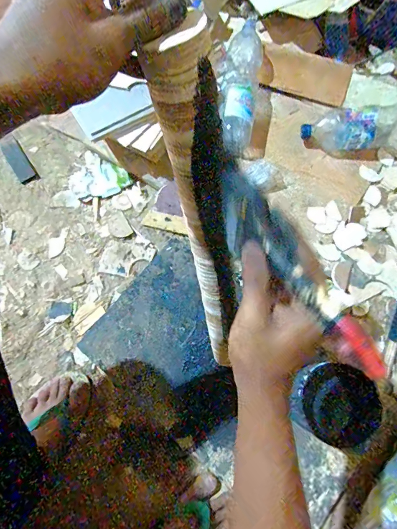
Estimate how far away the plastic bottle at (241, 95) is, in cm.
78.1
